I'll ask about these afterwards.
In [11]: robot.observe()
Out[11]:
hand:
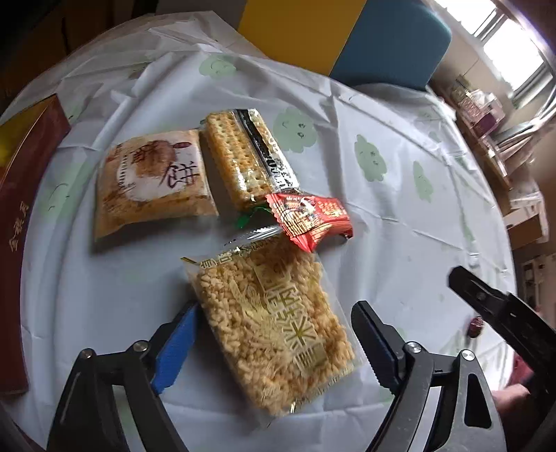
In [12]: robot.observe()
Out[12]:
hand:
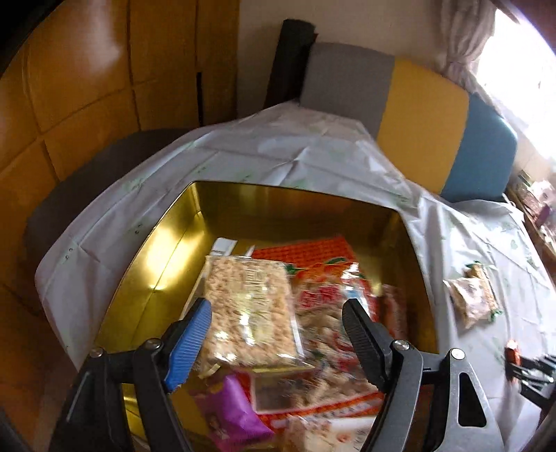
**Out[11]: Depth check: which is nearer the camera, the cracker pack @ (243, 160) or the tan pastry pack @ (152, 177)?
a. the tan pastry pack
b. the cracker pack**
a

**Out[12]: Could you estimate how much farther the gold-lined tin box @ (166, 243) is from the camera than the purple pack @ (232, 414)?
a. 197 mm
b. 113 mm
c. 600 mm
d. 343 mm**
b

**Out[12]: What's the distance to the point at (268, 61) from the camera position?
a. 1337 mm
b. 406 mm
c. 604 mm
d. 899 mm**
d

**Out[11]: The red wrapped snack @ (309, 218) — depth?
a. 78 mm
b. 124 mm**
b

